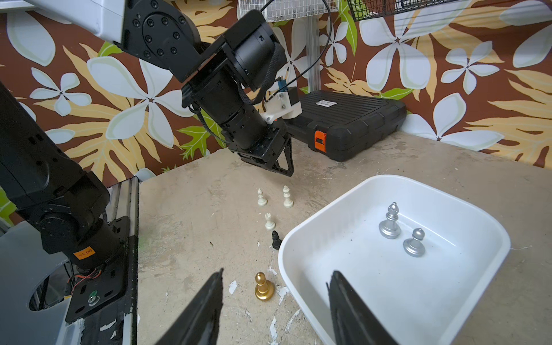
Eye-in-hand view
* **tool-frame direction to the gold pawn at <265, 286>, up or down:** down
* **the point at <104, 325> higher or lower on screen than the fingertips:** lower
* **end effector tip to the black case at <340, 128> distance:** 423 millimeters
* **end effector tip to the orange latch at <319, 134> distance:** 441 millimeters
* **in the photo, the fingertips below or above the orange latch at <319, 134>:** below
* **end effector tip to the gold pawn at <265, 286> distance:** 186 millimeters
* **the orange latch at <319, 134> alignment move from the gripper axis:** 110 millimeters right, 55 millimeters down
